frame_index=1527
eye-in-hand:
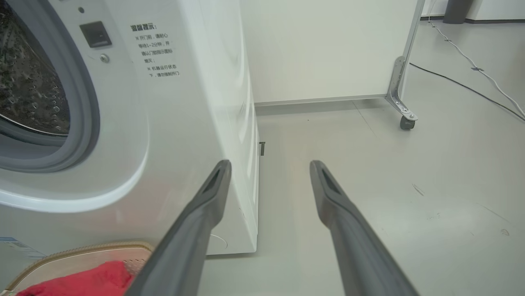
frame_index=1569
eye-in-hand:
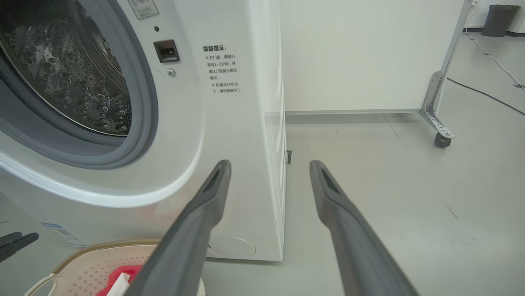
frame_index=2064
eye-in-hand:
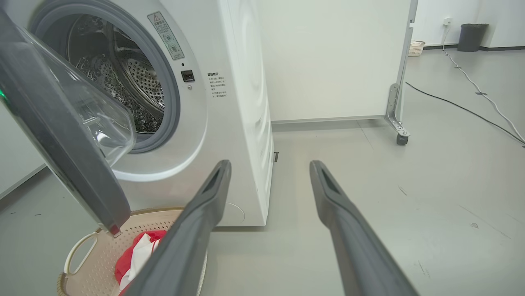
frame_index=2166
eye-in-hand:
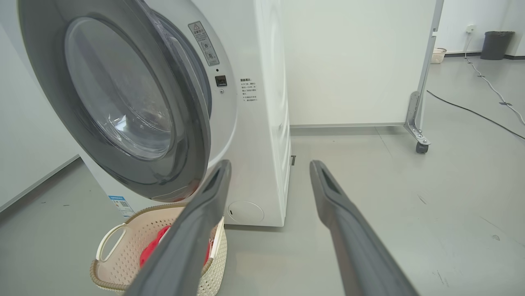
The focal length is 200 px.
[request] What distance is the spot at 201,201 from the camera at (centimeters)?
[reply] 7.7 cm
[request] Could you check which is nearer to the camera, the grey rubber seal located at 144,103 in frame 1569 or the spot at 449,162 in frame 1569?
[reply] The grey rubber seal located at 144,103 in frame 1569
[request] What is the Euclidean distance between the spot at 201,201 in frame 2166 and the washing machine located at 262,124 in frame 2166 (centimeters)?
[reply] 34.7 cm
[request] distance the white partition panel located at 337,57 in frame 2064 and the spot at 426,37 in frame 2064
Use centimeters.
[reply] 259.0 cm
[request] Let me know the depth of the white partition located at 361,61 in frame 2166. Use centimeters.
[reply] 84.7 cm
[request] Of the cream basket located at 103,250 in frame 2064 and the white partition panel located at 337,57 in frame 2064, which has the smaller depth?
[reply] The cream basket
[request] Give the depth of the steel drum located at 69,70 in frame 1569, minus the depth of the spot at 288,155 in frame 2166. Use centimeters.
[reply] -34.4 cm
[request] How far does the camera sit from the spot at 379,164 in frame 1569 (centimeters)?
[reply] 68.3 cm
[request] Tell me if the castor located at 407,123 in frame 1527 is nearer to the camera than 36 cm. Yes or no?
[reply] No
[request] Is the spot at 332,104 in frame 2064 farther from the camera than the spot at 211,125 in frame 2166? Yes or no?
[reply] Yes
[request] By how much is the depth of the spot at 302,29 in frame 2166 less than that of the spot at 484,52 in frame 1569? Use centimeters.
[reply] 67.4 cm
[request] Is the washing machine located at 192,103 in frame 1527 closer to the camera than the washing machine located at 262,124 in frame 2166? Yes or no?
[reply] Yes
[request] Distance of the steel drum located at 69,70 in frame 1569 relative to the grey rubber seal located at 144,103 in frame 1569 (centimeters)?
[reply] 39.3 cm
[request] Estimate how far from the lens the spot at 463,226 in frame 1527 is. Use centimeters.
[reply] 45.1 cm
